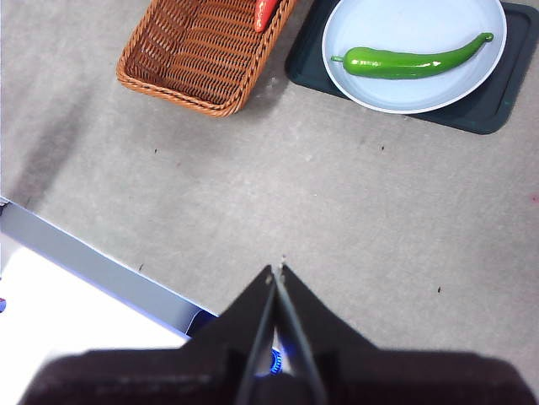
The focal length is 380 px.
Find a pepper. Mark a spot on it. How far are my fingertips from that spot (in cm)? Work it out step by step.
Where the fingertips would meet: at (279, 292), depth ≈ 12.3 cm
Pepper: at (362, 61), depth ≈ 43.7 cm
Forward = object depth − fingertip depth = 43.7 − 12.3 = 31.4 cm
Right of the fingertips ≈ 9.8 cm
Down from the fingertips ≈ -19.0 cm
Straight-line distance = √(forward² + right² + down²) = √(31.4² + 9.8² + (-19.0)²) = 38.0 cm
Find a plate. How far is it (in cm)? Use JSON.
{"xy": [397, 25], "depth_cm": 47.0}
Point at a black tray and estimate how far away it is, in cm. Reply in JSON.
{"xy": [482, 113], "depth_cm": 41.7}
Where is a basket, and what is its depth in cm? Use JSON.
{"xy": [195, 54], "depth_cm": 53.1}
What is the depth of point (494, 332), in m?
0.36
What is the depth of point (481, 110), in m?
0.42
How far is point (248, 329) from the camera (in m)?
0.09
